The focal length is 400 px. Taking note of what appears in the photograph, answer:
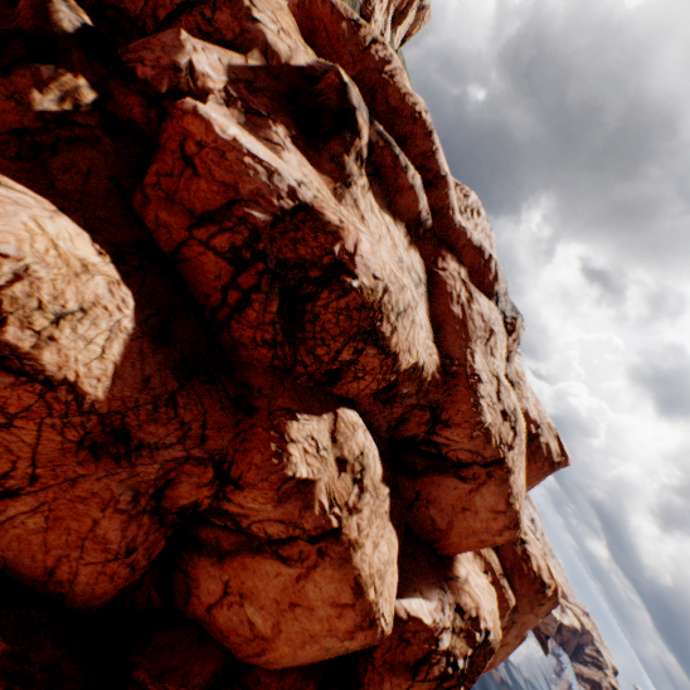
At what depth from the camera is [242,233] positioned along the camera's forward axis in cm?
1963

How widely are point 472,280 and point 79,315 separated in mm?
28386

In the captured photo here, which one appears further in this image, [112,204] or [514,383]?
[514,383]

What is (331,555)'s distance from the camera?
21560 mm

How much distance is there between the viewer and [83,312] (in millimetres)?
14581

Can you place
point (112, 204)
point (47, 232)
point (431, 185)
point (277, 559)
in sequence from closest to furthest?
point (47, 232), point (112, 204), point (277, 559), point (431, 185)

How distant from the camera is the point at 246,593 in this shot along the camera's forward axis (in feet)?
72.3

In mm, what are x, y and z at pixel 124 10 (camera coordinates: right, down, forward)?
(-13605, -20545, 26102)

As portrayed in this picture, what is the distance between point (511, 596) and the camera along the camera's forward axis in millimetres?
43712

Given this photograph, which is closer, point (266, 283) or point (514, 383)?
point (266, 283)

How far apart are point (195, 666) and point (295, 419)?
14.9 metres

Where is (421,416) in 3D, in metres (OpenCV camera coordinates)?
(5.63, 5.29, 29.37)

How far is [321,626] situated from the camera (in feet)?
72.5

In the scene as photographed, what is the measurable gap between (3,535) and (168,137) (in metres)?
19.5

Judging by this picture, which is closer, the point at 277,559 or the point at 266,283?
the point at 266,283

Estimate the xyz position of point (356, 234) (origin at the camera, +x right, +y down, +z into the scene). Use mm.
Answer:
(671, -5926, 22191)

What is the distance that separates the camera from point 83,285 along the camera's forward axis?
1473 centimetres

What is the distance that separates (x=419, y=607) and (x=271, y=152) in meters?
30.2

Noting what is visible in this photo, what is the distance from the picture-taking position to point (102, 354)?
15.1 m

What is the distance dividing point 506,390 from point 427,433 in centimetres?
814

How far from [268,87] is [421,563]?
35.3 metres

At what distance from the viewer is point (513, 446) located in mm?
32040

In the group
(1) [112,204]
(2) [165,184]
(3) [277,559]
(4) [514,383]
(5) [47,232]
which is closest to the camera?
(5) [47,232]
